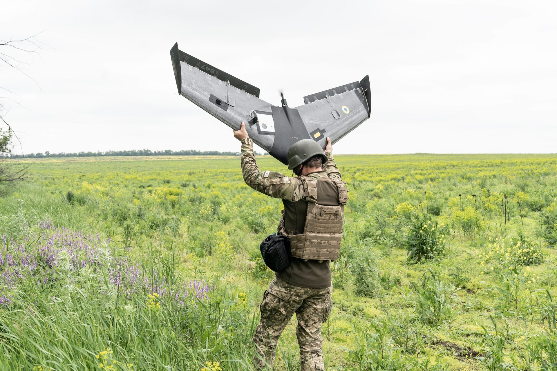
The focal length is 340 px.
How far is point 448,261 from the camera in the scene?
6219mm

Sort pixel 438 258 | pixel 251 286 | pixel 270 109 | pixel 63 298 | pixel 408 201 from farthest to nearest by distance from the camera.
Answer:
pixel 408 201 > pixel 438 258 > pixel 251 286 > pixel 270 109 > pixel 63 298

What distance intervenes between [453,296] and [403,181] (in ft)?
51.3

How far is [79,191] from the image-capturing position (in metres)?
13.3

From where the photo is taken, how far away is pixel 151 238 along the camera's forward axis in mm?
7680

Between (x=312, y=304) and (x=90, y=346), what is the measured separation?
1804 millimetres

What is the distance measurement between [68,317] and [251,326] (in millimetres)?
1527

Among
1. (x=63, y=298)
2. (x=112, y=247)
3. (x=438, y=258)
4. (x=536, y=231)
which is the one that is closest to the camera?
(x=63, y=298)

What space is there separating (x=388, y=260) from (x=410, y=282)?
111 cm

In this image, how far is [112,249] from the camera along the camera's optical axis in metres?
4.18

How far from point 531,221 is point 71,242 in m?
10.4

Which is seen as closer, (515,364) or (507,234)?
(515,364)

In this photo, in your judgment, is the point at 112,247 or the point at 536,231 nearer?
the point at 112,247

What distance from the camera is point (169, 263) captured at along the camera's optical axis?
3.66 metres

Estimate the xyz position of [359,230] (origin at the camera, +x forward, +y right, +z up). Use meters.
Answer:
(8.31, 1.99, -1.11)

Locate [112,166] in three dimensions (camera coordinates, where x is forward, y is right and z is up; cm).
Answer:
(6094, -3001, 344)

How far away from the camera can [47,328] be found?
261 cm

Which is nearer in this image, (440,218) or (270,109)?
(270,109)

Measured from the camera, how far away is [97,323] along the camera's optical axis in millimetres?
2680

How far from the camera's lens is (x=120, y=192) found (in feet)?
49.7

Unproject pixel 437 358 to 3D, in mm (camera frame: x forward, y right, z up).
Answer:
(3301, 1557, -1694)

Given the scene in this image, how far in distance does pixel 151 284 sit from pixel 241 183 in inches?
783

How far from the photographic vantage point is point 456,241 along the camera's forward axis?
7.73 m
